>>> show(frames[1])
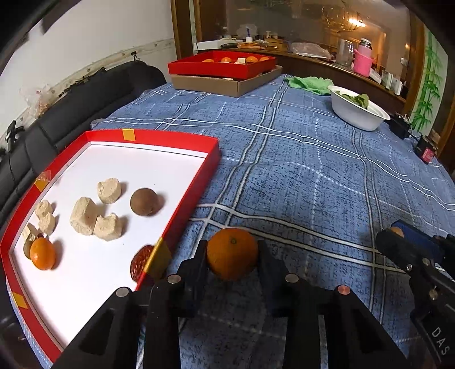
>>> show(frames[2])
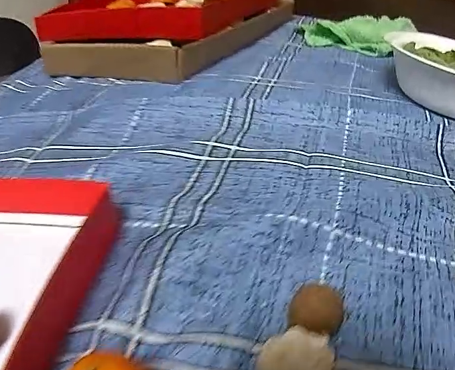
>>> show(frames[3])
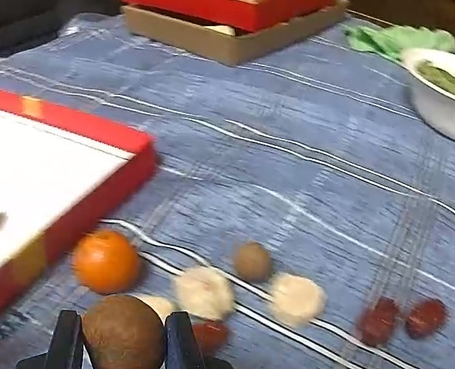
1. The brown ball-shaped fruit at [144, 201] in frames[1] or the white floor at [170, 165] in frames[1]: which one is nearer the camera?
brown ball-shaped fruit
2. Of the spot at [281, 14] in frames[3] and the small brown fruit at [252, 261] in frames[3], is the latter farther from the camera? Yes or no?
no
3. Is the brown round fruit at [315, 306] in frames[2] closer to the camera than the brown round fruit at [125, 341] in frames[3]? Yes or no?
no
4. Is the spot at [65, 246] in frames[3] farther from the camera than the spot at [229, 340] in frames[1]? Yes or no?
yes
